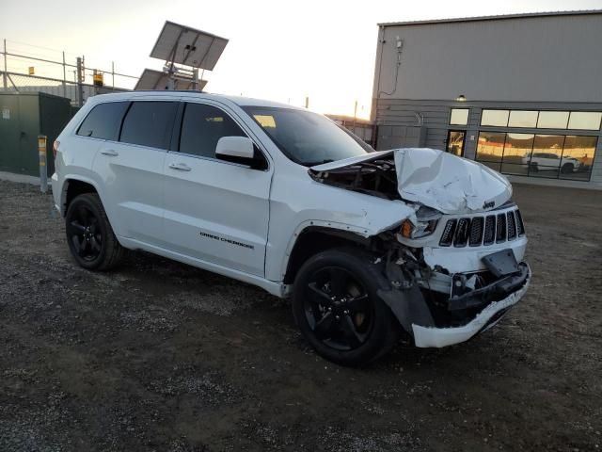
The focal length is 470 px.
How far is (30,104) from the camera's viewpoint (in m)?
11.1

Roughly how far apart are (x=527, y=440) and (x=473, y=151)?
23.5 m

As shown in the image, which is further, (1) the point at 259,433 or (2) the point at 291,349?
(2) the point at 291,349

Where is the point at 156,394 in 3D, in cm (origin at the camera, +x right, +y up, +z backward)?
(-90, -105, -293)

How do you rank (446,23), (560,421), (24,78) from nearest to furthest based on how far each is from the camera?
(560,421)
(24,78)
(446,23)

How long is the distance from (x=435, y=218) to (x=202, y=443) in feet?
6.19

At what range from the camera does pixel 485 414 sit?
9.46 ft

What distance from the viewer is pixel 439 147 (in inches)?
981

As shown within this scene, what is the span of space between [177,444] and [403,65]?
83.5ft

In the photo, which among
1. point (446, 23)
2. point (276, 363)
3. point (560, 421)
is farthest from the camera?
point (446, 23)

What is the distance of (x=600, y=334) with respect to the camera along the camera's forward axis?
13.5ft

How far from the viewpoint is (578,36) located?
70.1ft

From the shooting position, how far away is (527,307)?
15.4 feet

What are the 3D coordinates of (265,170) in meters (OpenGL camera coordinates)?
(-0.27, 0.42, -3.61)

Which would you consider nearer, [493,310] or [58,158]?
[493,310]

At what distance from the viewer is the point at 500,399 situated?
3062mm

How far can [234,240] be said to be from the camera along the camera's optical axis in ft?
12.3

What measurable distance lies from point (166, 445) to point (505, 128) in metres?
24.3

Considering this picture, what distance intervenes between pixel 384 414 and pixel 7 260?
4689 millimetres

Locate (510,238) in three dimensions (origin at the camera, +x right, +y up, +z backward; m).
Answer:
(1.57, -0.10, -3.51)

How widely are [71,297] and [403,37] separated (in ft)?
79.4

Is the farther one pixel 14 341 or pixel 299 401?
pixel 14 341

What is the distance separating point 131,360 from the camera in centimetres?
331
